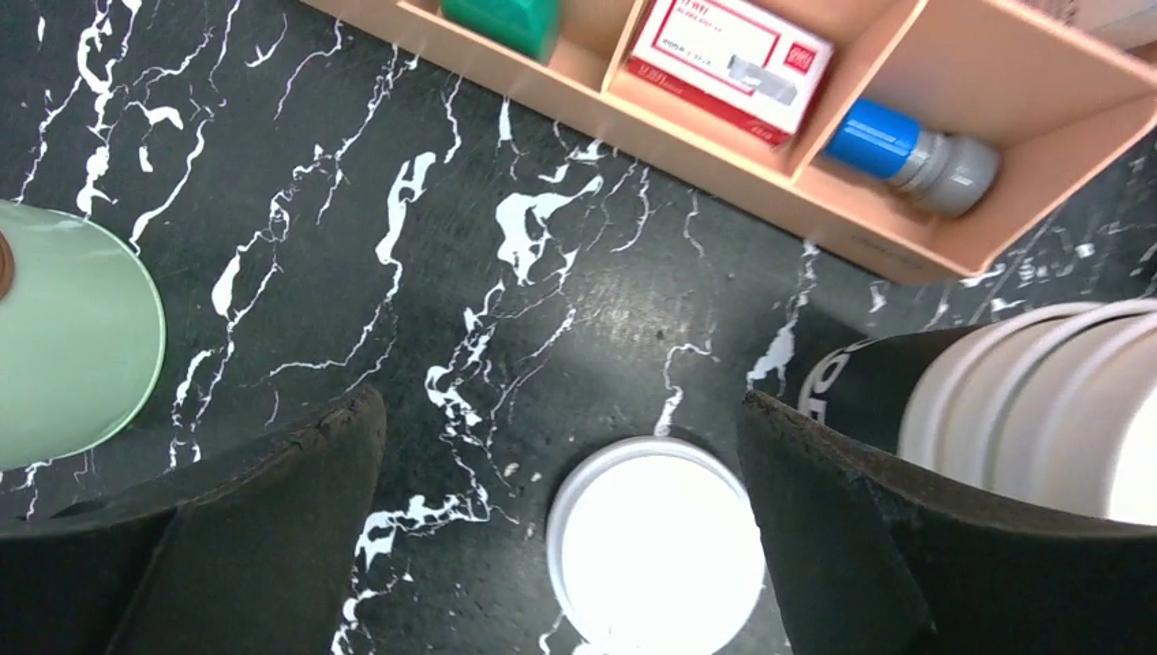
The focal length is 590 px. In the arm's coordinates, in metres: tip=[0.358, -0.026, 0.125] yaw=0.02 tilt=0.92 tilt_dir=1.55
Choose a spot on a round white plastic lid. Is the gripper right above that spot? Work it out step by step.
Round white plastic lid: at (652, 532)
Spot straight below the gripper: (548, 383)
Gap right in the image ~ 0.038 m
Gap up in the image ~ -0.054 m
Image right, in the arm's axes = (cos(yaw), sin(yaw)) = (cos(0.02), sin(0.02)) = (1.000, 0.020)
Image up, in the arm's axes = (-sin(yaw), cos(yaw)) = (-0.020, 1.000)
Move = gap right * image right + gap up * image up = 0.038 * (1.000, 0.020) + (-0.054) * (-0.020, 1.000) = (0.039, -0.053) m
Target = tip + move = (0.358, -0.026) + (0.039, -0.053) = (0.397, -0.079) m
Distance to move = sqrt(0.039**2 + (-0.053)**2) = 0.066 m
Lined up (within 0.02 m)? 0.066 >= 0.02, so no
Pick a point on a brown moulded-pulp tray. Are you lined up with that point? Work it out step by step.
Brown moulded-pulp tray: at (1002, 78)
Spot straight below the gripper: (548, 383)
Gap right in the image ~ 0.155 m
Gap up in the image ~ 0.109 m
Image right, in the arm's axes = (cos(yaw), sin(yaw)) = (cos(0.02), sin(0.02)) = (1.000, 0.020)
Image up, in the arm's axes = (-sin(yaw), cos(yaw)) = (-0.020, 1.000)
Move = gap right * image right + gap up * image up = 0.155 * (1.000, 0.020) + 0.109 * (-0.020, 1.000) = (0.153, 0.112) m
Target = tip + move = (0.358, -0.026) + (0.153, 0.112) = (0.511, 0.086) m
Distance to move = sqrt(0.153**2 + 0.112**2) = 0.190 m
Lined up (within 0.02 m)? 0.190 >= 0.02, so no
